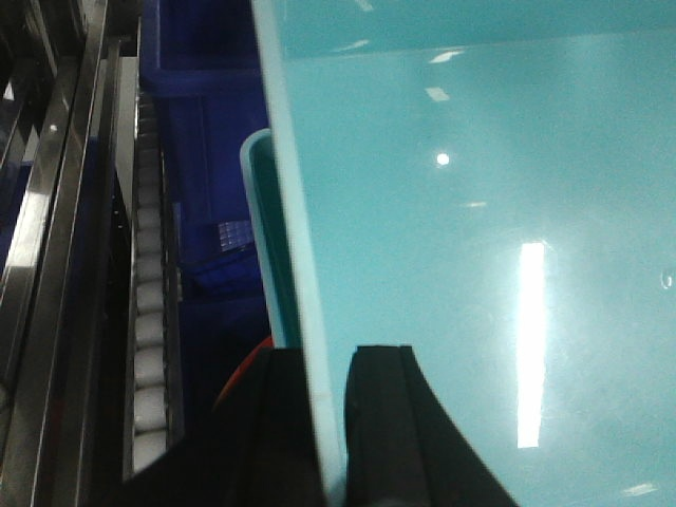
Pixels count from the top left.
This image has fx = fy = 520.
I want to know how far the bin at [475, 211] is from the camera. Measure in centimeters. 21.5
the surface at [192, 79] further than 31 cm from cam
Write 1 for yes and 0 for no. 1
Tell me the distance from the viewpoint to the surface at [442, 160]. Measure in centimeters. 21.9
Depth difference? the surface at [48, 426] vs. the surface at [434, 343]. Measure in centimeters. 18.6
